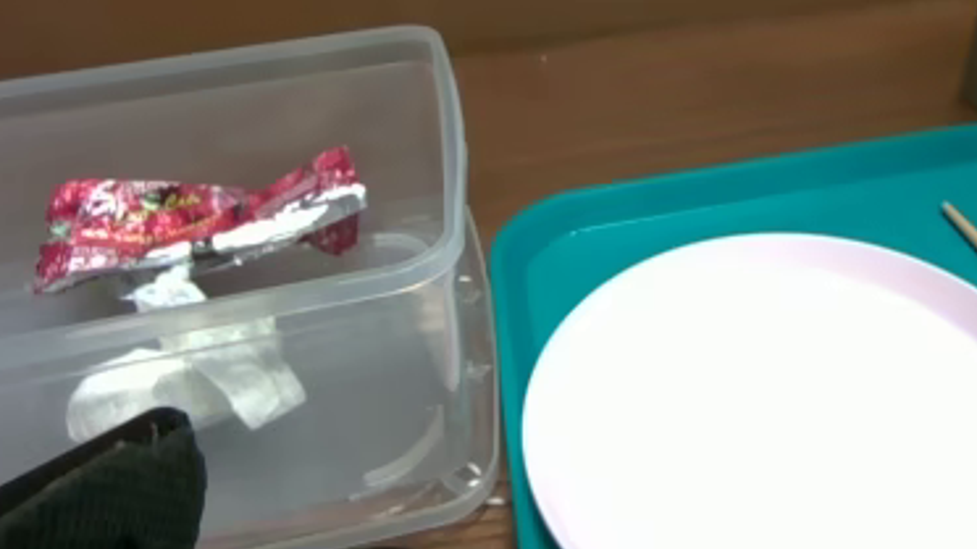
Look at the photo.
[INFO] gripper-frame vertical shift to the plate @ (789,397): down 14.4 cm
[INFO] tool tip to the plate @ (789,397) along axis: 17.0 cm
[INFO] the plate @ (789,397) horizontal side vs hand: right
